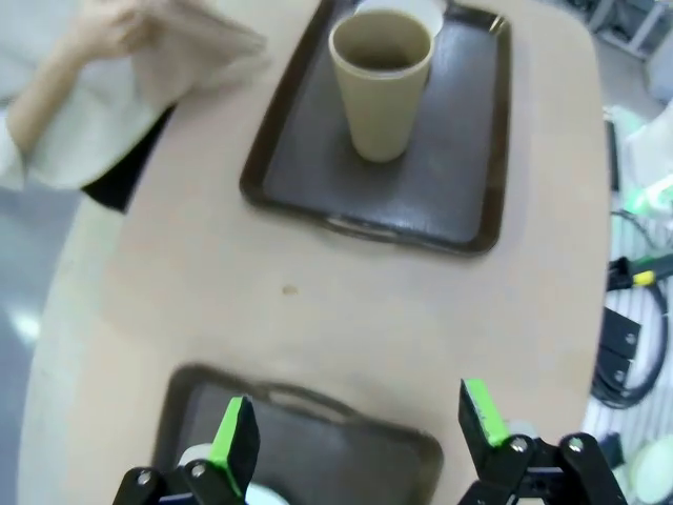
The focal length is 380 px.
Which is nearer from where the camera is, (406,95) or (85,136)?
(406,95)

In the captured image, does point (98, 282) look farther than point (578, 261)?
Yes

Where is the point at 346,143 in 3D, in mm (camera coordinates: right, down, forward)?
(12, -135, 434)

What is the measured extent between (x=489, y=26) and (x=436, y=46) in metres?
0.108

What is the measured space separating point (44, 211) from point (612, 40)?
3.204 m

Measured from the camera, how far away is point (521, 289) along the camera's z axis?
1.256 feet

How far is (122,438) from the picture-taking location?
1.221 feet

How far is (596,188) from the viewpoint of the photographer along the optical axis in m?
0.404

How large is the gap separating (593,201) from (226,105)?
0.491m

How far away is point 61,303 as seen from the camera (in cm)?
135.8

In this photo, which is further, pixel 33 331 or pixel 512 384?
pixel 33 331

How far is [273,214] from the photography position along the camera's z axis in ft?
1.393

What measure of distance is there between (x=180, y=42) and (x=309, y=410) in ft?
1.457

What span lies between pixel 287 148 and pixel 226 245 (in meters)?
0.135

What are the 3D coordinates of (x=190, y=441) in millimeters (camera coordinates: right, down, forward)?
(-159, 199, 365)

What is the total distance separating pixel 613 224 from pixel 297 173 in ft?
1.753

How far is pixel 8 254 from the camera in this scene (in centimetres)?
144.5

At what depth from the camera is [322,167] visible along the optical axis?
429mm

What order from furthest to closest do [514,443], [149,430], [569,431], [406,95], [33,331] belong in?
[33,331] > [149,430] > [569,431] > [406,95] > [514,443]

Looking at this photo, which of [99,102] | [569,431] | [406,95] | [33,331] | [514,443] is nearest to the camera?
[514,443]

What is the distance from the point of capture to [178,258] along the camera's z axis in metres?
0.421

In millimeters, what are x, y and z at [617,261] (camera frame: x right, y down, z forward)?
(444, 4, 490)

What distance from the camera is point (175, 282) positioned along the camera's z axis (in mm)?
414
